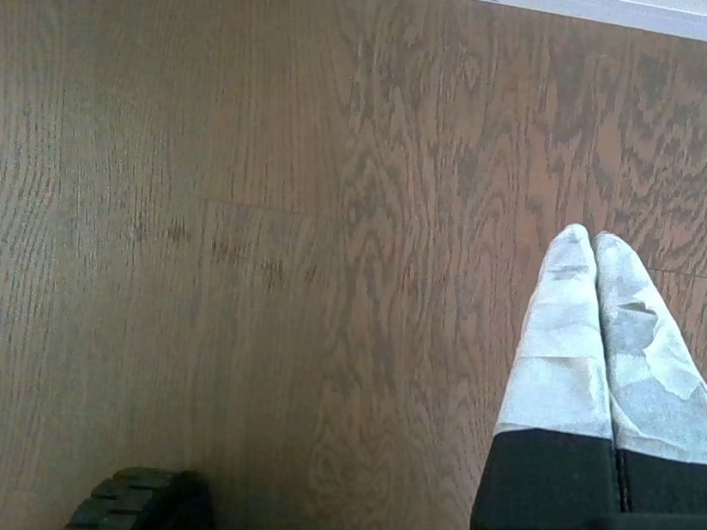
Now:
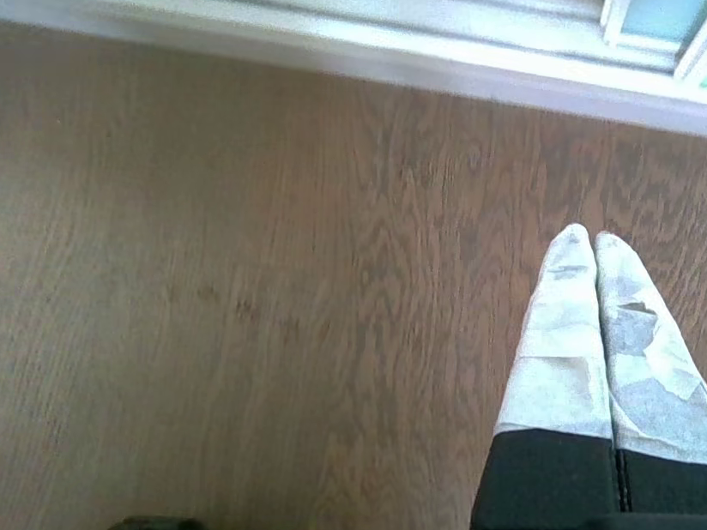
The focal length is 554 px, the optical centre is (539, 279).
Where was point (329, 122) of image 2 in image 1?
[300, 30]
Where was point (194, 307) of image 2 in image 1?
[166, 248]
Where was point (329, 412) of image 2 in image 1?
[321, 360]
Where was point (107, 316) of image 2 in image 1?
[73, 258]
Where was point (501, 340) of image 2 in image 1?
[505, 285]
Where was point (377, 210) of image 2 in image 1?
[361, 137]
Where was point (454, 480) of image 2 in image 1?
[456, 430]
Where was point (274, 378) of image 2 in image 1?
[259, 325]
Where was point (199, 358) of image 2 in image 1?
[177, 304]
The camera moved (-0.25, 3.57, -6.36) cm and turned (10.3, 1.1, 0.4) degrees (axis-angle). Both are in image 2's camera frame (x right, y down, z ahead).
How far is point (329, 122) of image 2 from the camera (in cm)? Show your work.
Match in image 1: (300, 30)
Lens distortion: small
Corrected for the turn = (300, 30) rotated by (-10.3, -1.1, -0.4) degrees = (301, 142)
Shift in x = 301 - 329 = -28 px
Pixels from centre = 301 - 539 = -238 px
Depth = (focal length * move right - pixels from centre * move ahead) / shift = (554 * (-0.25) - (-238) * (-6.36)) / (-28) = (-138.5 - 1513.68) / (-28) = -1652.18 / (-28) = 59.0 cm
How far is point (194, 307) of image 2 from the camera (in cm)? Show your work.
Match in image 1: (166, 248)
Lens distortion: small
Corrected for the turn = (166, 248) rotated by (-10.3, -1.1, -0.4) degrees = (148, 351)
Shift in x = 148 - 194 = -46 px
Pixels from centre = 148 - 539 = -391 px
Depth = (focal length * move right - pixels from centre * move ahead) / shift = (554 * (-0.25) - (-391) * (-6.36)) / (-46) = (-138.5 - 2486.76) / (-46) = -2625.26 / (-46) = 57.1 cm
